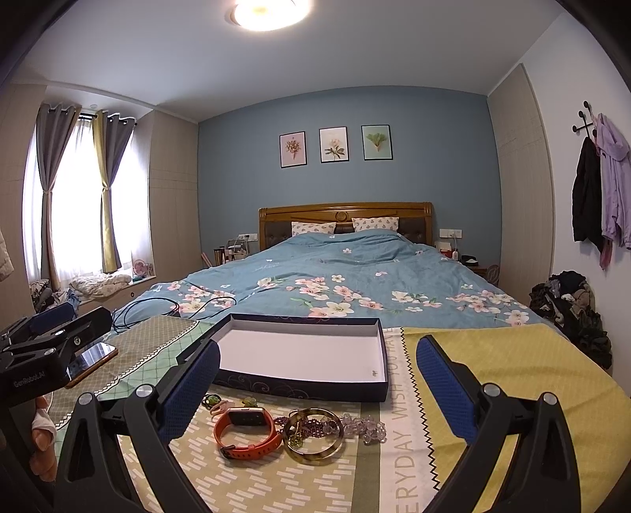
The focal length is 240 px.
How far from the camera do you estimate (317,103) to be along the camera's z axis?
7.291ft

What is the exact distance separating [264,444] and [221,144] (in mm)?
3200

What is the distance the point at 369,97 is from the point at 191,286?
8.246 ft

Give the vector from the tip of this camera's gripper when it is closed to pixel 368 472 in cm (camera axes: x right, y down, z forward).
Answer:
(4.5, 14.3, 3.1)

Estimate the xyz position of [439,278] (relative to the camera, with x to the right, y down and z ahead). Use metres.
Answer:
(0.609, 0.026, 1.091)

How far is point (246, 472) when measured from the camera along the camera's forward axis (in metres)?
0.161

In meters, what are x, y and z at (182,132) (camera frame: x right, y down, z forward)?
(-1.686, -1.767, 2.331)

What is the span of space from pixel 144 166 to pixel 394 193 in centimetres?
270.5

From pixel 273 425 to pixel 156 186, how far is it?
2754 mm

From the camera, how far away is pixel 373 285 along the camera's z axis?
105.3cm

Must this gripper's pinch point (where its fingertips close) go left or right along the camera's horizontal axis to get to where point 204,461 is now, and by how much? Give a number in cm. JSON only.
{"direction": "left", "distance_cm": 11.2}

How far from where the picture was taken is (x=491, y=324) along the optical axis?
1.845ft

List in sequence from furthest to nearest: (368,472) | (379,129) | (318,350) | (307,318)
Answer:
(379,129)
(307,318)
(318,350)
(368,472)

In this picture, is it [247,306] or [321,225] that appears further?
[321,225]

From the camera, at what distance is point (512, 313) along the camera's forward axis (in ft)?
1.988

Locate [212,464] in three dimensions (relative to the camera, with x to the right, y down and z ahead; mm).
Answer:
(-101, 185, 163)

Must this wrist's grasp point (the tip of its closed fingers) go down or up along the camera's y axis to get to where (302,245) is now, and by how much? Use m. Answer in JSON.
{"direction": "up", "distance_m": 0.280}

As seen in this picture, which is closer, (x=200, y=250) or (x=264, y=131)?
(x=264, y=131)

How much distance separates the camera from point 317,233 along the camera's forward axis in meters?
2.255

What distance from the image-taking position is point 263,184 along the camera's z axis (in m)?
2.563

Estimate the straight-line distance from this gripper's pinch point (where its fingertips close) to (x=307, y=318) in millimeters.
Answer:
326

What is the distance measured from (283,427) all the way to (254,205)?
2684mm

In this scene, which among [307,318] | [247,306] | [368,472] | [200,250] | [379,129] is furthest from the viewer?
[200,250]

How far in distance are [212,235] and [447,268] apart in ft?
8.722

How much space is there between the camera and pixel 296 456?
0.604 feet

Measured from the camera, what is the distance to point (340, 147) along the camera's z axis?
2.287 m

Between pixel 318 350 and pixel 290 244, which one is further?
pixel 290 244
